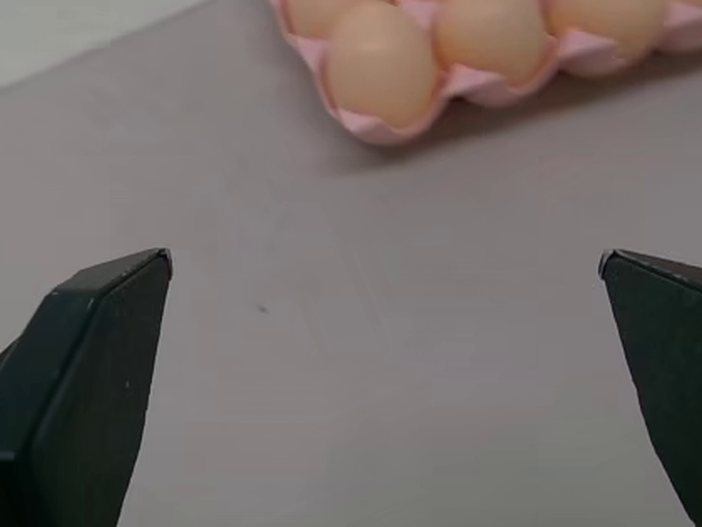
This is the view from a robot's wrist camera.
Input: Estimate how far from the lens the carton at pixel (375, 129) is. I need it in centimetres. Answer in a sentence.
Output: Seen from the camera, the carton at pixel (375, 129) lies at a depth of 22.9cm.
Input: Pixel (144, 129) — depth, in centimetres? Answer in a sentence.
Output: From the lens, pixel (144, 129) is about 25.8cm away.
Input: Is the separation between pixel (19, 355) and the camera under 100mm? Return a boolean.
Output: true
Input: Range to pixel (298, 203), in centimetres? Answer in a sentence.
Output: The depth of pixel (298, 203) is 23.2cm.
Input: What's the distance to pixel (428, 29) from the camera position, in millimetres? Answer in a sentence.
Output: In camera coordinates, pixel (428, 29) has a depth of 242mm.
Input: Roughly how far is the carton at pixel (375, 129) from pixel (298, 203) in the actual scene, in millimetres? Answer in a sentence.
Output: The vector from the carton at pixel (375, 129) to pixel (298, 203) has a length of 37mm.
